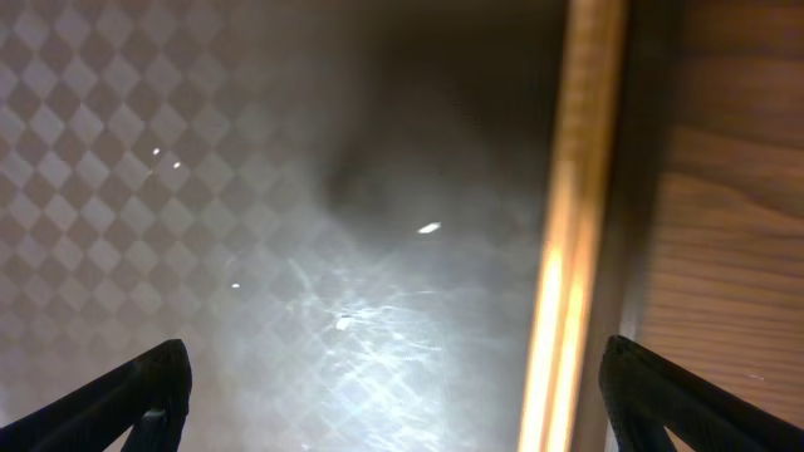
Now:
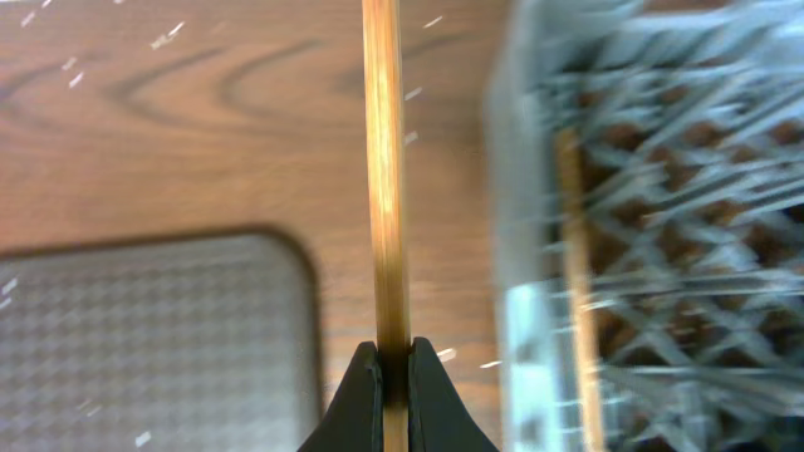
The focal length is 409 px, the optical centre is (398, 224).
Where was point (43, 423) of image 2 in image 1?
[96, 175]
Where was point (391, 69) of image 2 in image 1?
moved
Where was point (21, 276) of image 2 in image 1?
out of view
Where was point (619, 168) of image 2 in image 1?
out of view
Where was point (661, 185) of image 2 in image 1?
out of view
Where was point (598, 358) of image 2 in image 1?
out of view
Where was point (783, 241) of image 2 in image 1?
out of view
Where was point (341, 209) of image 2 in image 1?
out of view
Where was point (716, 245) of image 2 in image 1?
out of view
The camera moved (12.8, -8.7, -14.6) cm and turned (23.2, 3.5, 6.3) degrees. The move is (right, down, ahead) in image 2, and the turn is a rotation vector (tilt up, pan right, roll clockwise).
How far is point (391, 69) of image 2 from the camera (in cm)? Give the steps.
Match in image 1: it moved, so can't triangulate
Estimated depth ≈ 8.2 cm
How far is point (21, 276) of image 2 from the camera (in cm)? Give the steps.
Match in image 1: out of view, so can't triangulate
Estimated depth ≈ 31.4 cm
